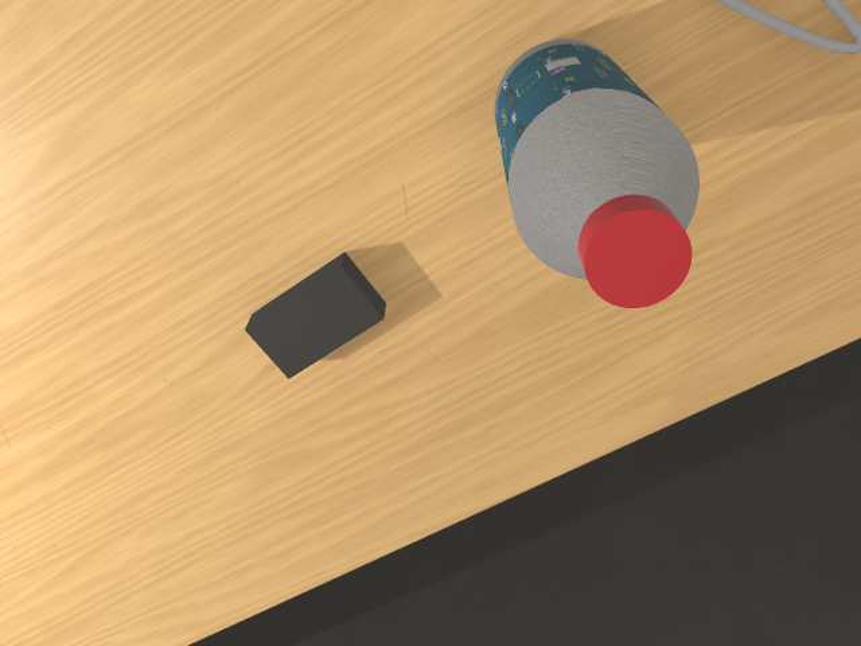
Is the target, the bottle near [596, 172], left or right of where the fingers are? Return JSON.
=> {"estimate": "right"}
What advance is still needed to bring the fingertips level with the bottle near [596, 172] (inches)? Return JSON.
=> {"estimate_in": 7.1}
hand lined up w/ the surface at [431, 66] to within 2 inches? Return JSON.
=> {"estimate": true}
